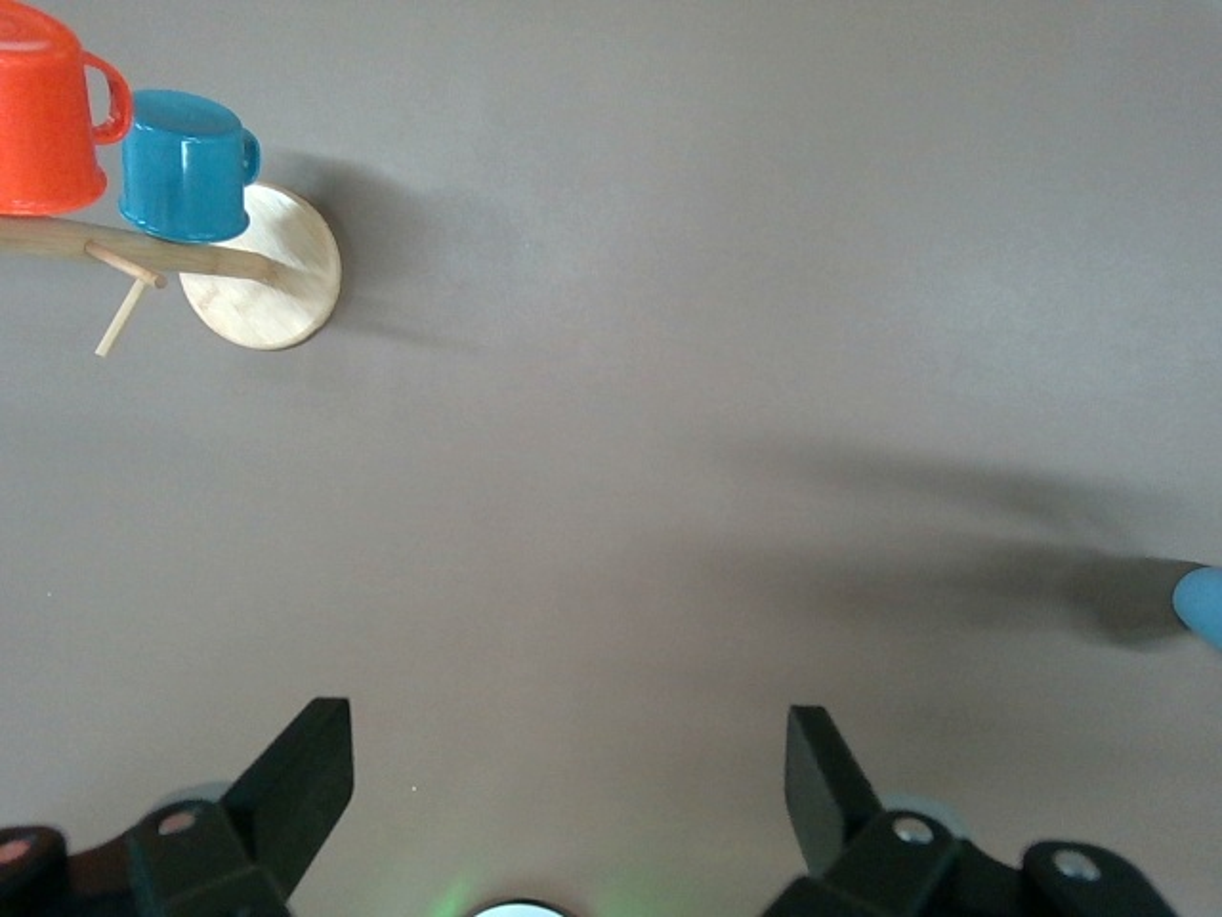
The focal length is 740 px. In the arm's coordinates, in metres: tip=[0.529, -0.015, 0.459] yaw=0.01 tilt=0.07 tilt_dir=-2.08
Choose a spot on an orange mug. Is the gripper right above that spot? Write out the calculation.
Orange mug: pixel (52, 172)
Spot straight below the gripper: (623, 459)
Offset right in the image ≈ -0.251 m
Offset up in the image ≈ 0.176 m
Image right, in the arm's axes = (cos(yaw), sin(yaw)) = (cos(0.01), sin(0.01)) = (1.000, 0.010)
Image up, in the arm's axes = (-sin(yaw), cos(yaw)) = (-0.010, 1.000)
Move = offset right * image right + offset up * image up = -0.251 * (1.000, 0.010) + 0.176 * (-0.010, 1.000) = (-0.253, 0.173) m
Target = tip + move = (0.529, -0.015) + (-0.253, 0.173) = (0.276, 0.158) m
Distance to move = sqrt((-0.253)^2 + 0.173^2) = 0.306 m
Lined up (within 0.02 m)? 0.306 >= 0.02, so no
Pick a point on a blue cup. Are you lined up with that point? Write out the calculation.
Blue cup: pixel (188, 151)
Spot straight below the gripper: (623, 459)
Offset right in the image ≈ -0.251 m
Offset up in the image ≈ 0.213 m
Image right, in the arm's axes = (cos(yaw), sin(yaw)) = (cos(0.01), sin(0.01)) = (1.000, 0.010)
Image up, in the arm's axes = (-sin(yaw), cos(yaw)) = (-0.010, 1.000)
Move = offset right * image right + offset up * image up = -0.251 * (1.000, 0.010) + 0.213 * (-0.010, 1.000) = (-0.253, 0.210) m
Target = tip + move = (0.529, -0.015) + (-0.253, 0.210) = (0.276, 0.195) m
Distance to move = sqrt((-0.253)^2 + 0.210^2) = 0.329 m
Lined up (within 0.02 m)? 0.329 >= 0.02, so no
